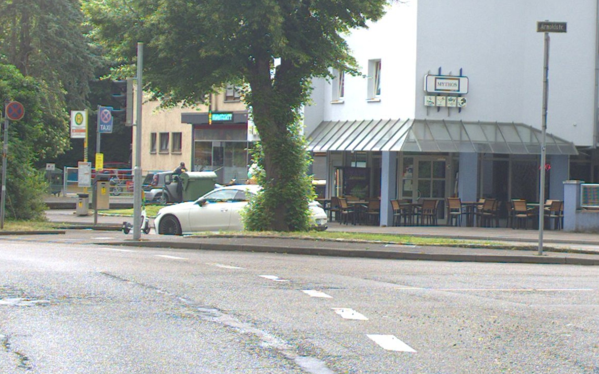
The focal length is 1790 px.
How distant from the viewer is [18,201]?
44.7 m

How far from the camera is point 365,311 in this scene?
746 inches

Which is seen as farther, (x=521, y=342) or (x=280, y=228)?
(x=280, y=228)

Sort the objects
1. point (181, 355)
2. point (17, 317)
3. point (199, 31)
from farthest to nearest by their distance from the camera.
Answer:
point (199, 31)
point (17, 317)
point (181, 355)

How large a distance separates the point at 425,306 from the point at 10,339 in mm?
5684

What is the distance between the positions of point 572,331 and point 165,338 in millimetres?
4194

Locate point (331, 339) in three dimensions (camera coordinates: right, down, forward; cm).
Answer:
(28, 133, 1568)

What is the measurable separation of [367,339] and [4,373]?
3810 millimetres

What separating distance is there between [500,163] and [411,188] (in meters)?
8.17

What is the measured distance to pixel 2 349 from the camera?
574 inches

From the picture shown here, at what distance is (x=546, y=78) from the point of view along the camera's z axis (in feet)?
188

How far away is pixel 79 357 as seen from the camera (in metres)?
14.0

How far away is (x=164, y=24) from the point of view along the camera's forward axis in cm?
3749

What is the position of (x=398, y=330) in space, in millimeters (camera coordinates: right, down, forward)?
(913, 1330, 16607)

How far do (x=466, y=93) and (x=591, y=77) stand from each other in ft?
14.5

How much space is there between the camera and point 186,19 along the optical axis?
1448 inches

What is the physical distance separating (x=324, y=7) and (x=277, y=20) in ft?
9.26

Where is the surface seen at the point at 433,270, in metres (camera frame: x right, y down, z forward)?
(2.07, 1.30, 27.72)

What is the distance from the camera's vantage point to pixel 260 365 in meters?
13.5

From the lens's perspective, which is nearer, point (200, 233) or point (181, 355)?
point (181, 355)

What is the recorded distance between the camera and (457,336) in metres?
16.3

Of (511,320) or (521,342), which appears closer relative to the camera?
(521,342)

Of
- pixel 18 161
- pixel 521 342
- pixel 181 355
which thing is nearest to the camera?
pixel 181 355
